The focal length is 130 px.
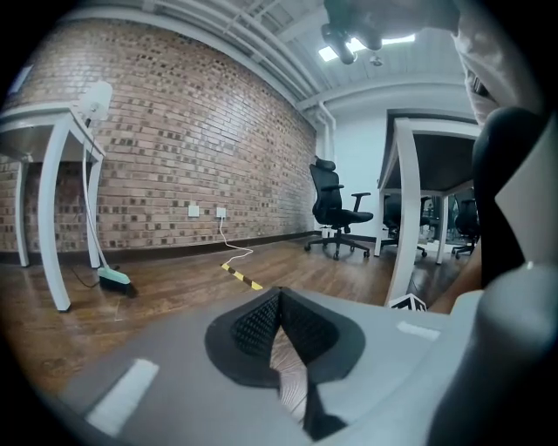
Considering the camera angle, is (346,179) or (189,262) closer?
(189,262)

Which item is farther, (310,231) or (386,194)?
(310,231)

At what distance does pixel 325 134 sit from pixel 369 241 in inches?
84.65

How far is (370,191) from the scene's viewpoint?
1.928m

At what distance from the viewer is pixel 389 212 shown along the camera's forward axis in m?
1.310

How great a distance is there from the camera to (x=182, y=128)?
81.2 centimetres

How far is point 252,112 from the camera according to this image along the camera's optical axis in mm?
1310

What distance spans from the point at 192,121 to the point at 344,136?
8.279 feet

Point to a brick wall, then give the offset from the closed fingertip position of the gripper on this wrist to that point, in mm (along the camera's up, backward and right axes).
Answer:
(173, 157), offset (565, -703, -831)

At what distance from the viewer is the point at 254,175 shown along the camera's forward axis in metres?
1.441

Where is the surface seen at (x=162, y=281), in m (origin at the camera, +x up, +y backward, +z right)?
(-0.321, -0.529, -0.617)

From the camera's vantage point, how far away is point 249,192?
55.87 inches

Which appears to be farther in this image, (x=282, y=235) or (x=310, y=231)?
(x=310, y=231)

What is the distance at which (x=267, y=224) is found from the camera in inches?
65.39

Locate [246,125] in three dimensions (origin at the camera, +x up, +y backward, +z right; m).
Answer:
(1.099, -1.282, -0.365)

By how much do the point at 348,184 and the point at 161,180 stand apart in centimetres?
256.3

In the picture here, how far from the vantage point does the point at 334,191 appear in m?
1.587

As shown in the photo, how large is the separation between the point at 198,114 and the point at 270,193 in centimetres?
117.9
